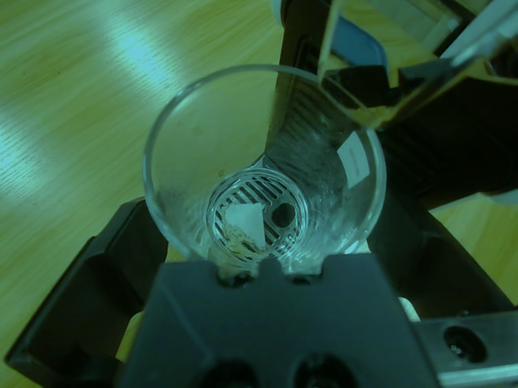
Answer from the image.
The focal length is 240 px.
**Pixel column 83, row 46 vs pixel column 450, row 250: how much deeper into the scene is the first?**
13.6cm

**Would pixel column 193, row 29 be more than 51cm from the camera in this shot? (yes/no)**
No

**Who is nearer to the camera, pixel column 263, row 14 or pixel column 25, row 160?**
Pixel column 25, row 160

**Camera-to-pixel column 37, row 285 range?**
15.0cm

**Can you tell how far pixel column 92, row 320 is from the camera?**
6.6cm

